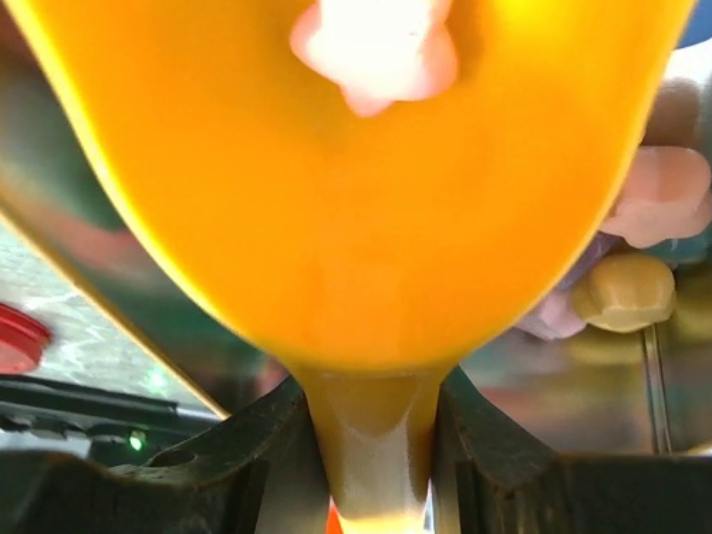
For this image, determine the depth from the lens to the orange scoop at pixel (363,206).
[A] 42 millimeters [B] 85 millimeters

[B] 85 millimeters

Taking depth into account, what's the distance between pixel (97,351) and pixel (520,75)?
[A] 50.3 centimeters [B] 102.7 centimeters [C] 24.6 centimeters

[C] 24.6 centimeters

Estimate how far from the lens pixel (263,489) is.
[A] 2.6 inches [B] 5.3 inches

[A] 2.6 inches

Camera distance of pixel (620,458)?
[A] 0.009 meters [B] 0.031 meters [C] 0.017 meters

[B] 0.031 meters

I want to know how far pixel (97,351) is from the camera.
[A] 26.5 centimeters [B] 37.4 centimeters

[A] 26.5 centimeters

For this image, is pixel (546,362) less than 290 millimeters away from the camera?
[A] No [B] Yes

[B] Yes

